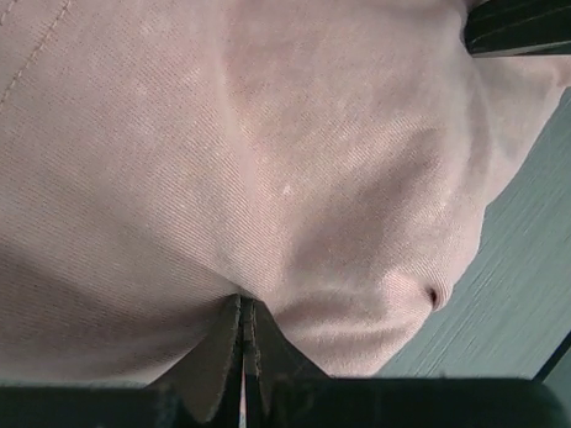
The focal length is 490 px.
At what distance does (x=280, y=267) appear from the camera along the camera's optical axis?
138 mm

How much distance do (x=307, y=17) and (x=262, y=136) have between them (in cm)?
3.0

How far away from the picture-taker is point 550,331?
0.32 m

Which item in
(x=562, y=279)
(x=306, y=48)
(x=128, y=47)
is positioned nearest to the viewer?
(x=128, y=47)

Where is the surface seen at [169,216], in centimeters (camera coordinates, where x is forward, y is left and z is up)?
(11.4, 2.8, -0.1)

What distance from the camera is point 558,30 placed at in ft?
0.40

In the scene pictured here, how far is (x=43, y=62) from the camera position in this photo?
0.09 m

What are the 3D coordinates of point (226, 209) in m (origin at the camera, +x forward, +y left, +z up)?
(0.121, 0.015, 0.001)

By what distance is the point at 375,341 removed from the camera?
0.497ft

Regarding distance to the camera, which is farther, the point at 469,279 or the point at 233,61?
the point at 469,279

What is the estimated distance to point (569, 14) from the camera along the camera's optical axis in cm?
11.9

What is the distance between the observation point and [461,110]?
14.6cm

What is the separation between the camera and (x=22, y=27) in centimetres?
8.8

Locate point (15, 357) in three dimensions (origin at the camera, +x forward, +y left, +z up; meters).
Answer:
(0.110, 0.065, -0.034)

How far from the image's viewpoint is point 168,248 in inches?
4.61

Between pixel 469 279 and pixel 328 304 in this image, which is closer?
pixel 328 304

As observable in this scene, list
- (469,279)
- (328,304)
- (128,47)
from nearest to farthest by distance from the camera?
(128,47)
(328,304)
(469,279)

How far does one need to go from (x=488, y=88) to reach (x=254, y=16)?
0.08 meters

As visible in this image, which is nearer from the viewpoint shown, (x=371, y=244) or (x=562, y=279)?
(x=371, y=244)

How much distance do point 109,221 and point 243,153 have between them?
36 millimetres

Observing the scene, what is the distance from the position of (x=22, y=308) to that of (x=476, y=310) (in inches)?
8.46

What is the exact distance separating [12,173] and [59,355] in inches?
1.89

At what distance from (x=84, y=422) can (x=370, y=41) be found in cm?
11.7
